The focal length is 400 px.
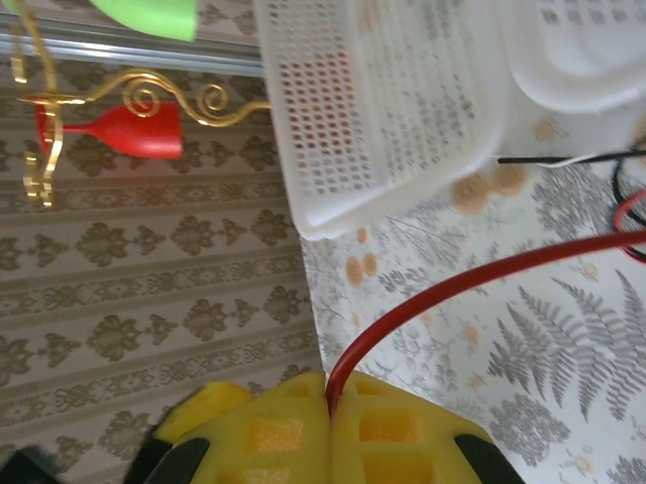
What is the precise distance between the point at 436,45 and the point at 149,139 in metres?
0.394

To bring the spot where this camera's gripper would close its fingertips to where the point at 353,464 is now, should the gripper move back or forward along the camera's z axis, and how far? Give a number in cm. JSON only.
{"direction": "back", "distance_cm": 3.7}

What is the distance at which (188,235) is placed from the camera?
65.2cm

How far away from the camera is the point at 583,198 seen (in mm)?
262

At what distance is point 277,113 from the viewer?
42.1 cm

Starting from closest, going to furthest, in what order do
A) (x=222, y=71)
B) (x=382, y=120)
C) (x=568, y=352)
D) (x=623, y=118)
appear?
(x=623, y=118) < (x=568, y=352) < (x=382, y=120) < (x=222, y=71)

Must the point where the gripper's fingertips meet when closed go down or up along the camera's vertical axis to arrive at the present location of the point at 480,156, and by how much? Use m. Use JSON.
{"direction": "up", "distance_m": 0.080}

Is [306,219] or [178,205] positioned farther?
[178,205]

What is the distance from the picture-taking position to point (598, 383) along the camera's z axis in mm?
268

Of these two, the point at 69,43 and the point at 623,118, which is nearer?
the point at 623,118

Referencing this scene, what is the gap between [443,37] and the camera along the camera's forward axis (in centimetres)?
34.1

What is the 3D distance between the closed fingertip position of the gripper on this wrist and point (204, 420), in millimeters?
171

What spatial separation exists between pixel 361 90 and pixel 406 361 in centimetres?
31.3

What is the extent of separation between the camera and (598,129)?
0.250 metres

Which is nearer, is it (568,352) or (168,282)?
(568,352)

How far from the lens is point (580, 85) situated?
0.525 feet

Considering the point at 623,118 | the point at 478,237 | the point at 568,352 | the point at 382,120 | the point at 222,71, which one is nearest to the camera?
the point at 623,118

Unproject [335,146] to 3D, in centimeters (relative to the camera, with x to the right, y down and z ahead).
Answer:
(1.1, -10.4, 43.1)

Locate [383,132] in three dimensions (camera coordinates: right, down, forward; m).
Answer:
(0.062, -0.119, 0.428)

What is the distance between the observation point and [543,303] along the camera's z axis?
0.295 m

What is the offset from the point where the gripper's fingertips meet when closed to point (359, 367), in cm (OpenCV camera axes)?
(4.5, 13.6, 44.5)

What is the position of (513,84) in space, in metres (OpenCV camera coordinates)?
(0.089, -0.075, 0.186)

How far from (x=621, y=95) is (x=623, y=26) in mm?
72

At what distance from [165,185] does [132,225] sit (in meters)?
0.084

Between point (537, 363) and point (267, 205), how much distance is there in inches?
20.74

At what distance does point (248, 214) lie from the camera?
0.707 metres

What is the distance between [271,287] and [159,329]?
193 millimetres
